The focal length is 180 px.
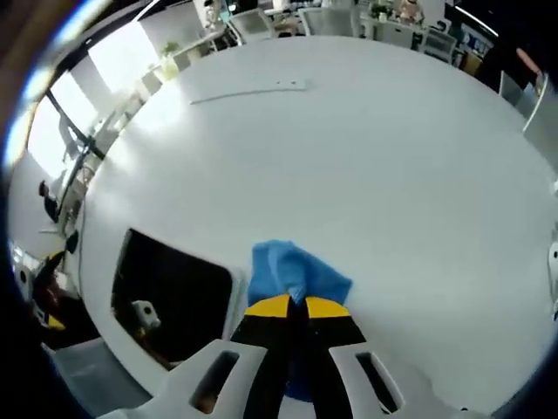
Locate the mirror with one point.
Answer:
[174,292]

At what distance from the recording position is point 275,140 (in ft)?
0.780

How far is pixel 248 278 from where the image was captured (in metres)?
0.167

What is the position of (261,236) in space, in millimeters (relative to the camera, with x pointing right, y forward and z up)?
(-27, 184, -22)

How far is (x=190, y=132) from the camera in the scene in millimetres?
296

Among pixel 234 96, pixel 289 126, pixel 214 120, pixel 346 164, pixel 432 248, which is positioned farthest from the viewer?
pixel 234 96

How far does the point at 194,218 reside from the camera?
0.680ft

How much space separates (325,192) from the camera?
7.58 inches

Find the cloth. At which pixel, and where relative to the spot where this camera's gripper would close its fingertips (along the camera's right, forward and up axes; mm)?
(292, 272), offset (-9, -13, 18)

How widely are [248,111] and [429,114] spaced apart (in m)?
0.335

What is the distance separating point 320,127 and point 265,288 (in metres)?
0.217

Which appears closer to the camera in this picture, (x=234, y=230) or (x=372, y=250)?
(x=372, y=250)

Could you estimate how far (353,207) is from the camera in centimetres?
18.0

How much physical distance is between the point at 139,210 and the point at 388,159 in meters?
0.386

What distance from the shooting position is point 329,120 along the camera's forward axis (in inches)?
9.46

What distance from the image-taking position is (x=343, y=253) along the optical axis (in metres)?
0.163

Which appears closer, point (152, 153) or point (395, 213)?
point (395, 213)

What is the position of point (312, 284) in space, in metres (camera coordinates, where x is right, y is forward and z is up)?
(0.016, 0.115, -0.046)

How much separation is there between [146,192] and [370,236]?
34.7cm
